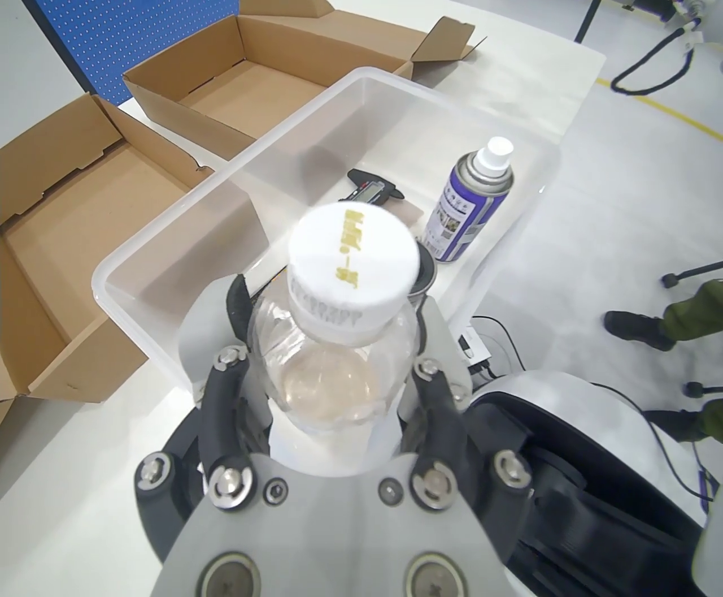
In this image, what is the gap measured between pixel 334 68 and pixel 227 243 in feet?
1.080

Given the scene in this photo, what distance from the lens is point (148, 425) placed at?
21.5 cm

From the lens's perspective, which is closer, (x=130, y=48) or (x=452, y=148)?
(x=452, y=148)

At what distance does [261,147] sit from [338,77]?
0.277 meters

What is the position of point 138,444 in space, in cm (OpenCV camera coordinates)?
(-16.6, 11.5, 20.9)

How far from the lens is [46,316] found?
0.251m

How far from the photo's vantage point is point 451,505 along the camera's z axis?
0.056 meters

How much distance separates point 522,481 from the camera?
6.8 centimetres

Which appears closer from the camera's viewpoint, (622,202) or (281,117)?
(281,117)

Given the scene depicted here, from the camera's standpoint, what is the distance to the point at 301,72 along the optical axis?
411mm

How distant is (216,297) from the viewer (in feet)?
0.356

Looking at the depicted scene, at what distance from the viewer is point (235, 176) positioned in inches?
7.92

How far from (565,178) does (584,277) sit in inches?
23.58

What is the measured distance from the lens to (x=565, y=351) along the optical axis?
94.5 cm

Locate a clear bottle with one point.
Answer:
(339, 362)

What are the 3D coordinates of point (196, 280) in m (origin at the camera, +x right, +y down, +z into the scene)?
(-0.125, -0.018, 0.229)

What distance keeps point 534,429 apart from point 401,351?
0.721m

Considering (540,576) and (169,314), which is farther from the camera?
(540,576)
